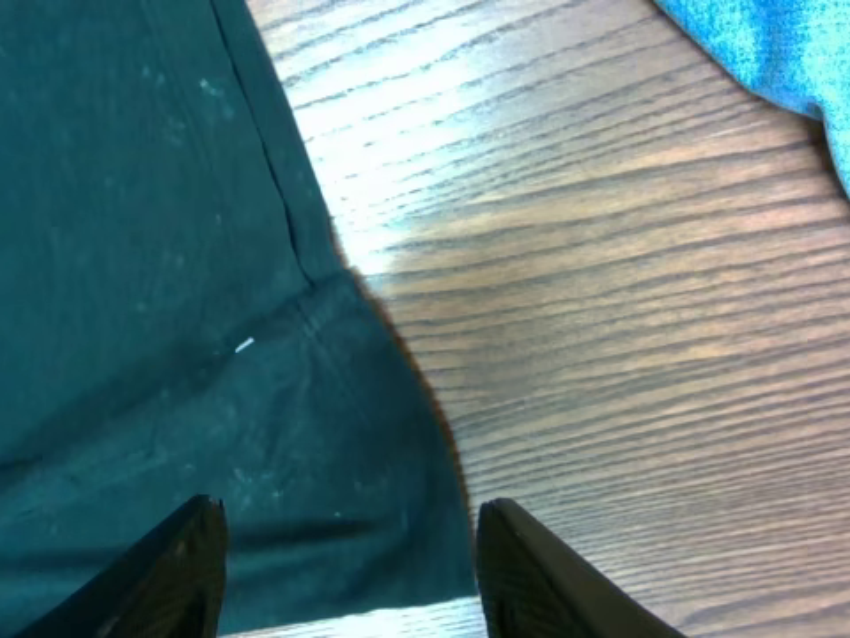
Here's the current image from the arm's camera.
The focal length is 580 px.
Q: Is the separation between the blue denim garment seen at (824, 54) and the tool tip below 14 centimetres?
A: no
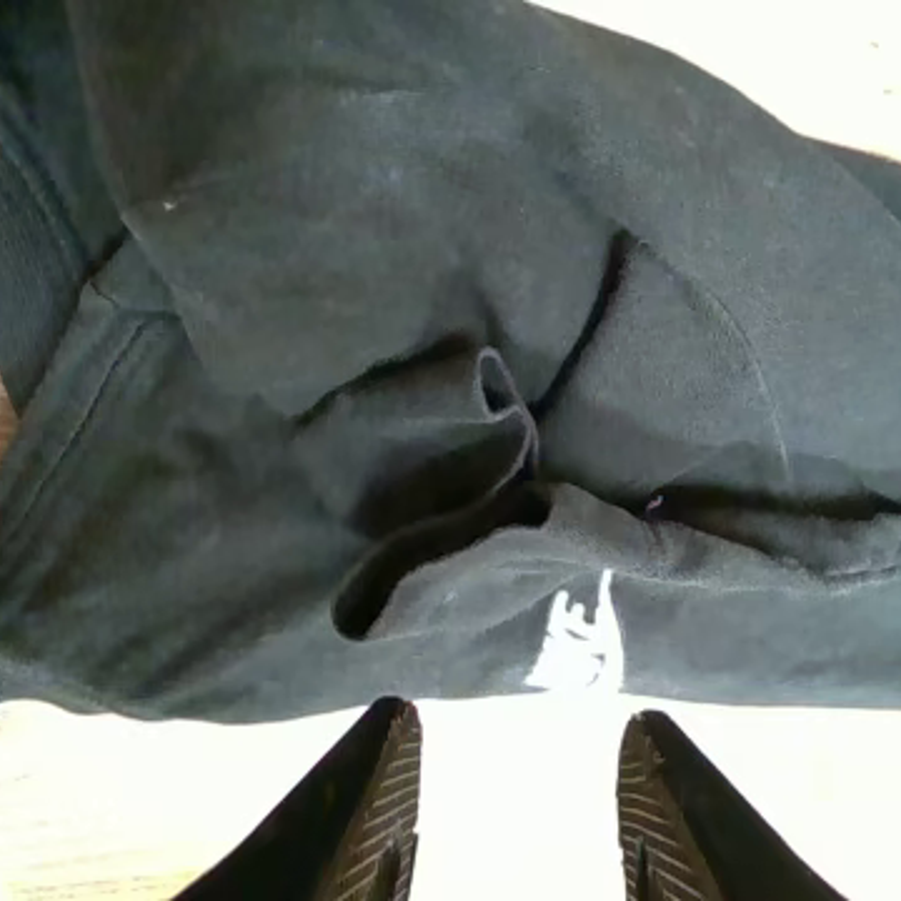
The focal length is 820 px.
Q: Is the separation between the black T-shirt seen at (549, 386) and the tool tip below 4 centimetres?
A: no
